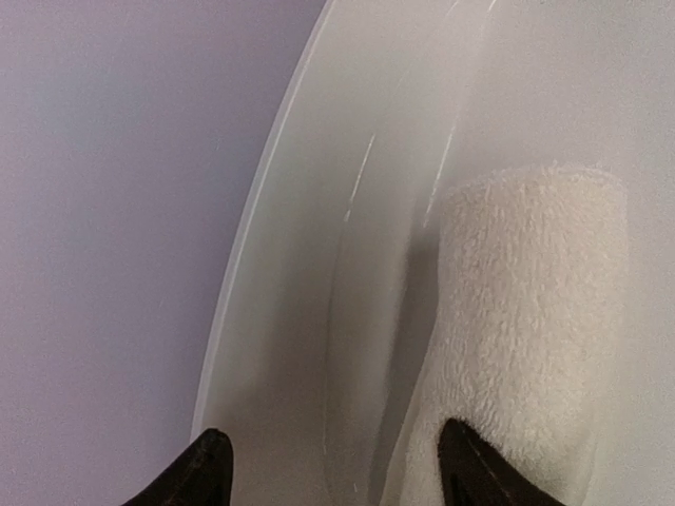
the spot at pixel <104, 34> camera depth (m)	0.144
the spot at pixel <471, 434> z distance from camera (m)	0.080
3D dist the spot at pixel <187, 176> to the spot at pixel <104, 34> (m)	0.096
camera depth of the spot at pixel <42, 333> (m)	0.150
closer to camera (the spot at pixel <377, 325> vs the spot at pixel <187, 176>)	spot at pixel <377, 325>
